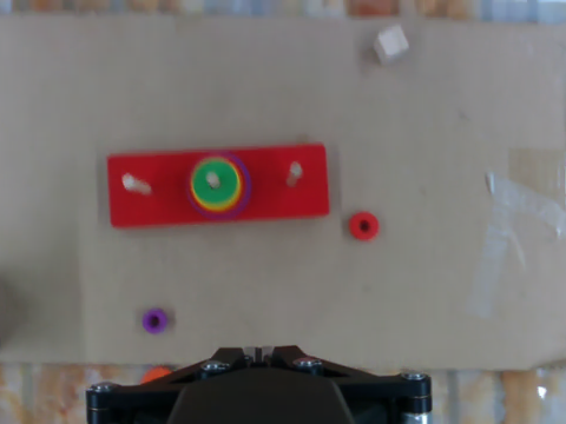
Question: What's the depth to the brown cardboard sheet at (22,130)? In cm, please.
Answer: 43.8 cm

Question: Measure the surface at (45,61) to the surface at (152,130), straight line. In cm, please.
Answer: 10.6 cm

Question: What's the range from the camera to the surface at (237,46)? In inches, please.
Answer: 17.8 in

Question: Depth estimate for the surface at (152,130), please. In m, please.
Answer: 0.444 m

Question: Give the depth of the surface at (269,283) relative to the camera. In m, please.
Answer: 0.447 m

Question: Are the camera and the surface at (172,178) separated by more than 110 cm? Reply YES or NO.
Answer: NO

